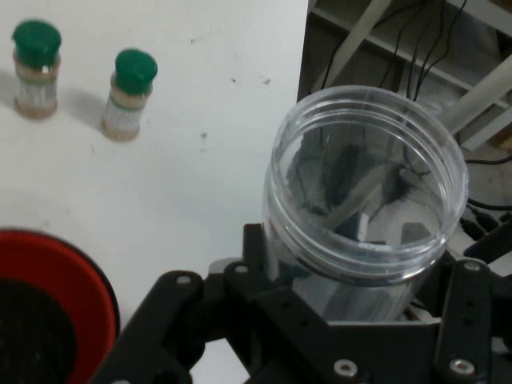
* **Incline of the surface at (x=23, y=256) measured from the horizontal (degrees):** 66
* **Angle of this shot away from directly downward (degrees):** 36
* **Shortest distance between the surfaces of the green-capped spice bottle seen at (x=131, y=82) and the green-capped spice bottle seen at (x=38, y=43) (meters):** 0.042
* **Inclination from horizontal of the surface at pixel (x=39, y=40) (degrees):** 4
